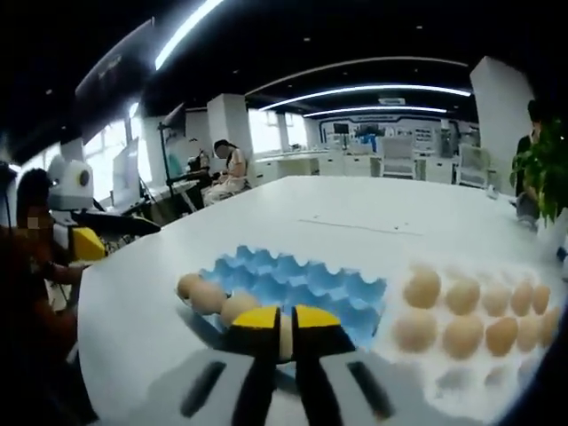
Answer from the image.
Q: which is nearer, the spot at pixel (x=237, y=168) or the spot at pixel (x=161, y=274)
A: The spot at pixel (x=161, y=274)
Q: which is nearer, the spot at pixel (x=374, y=161) or the spot at pixel (x=183, y=221)
A: The spot at pixel (x=183, y=221)
Q: which is nearer, the spot at pixel (x=268, y=232) or the spot at pixel (x=409, y=94)
A: The spot at pixel (x=268, y=232)
Q: What is the distance between the camera and the spot at pixel (x=302, y=88)? Round it. Say it as you would aloud.
A: Four hundred four centimetres
